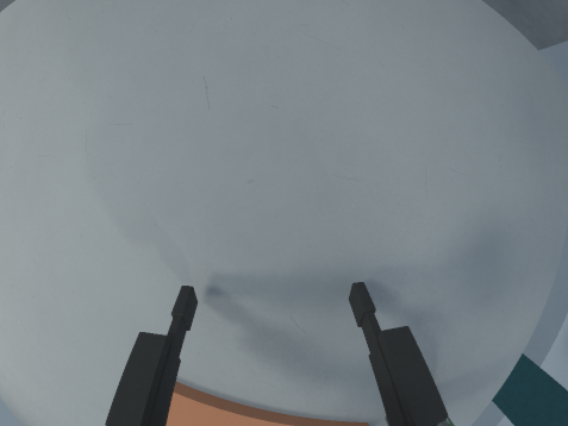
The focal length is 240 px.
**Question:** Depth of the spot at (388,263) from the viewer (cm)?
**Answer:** Its depth is about 13.8 cm.

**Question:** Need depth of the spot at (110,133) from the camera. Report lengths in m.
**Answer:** Around 0.114 m.

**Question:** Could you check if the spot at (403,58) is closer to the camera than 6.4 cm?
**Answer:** Nope.

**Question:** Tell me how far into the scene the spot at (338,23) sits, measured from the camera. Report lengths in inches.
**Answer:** Around 4.5 in.

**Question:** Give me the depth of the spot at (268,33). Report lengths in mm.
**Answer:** Its depth is about 112 mm.

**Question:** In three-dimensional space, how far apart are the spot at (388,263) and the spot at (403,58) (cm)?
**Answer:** About 13.2 cm, straight-line.

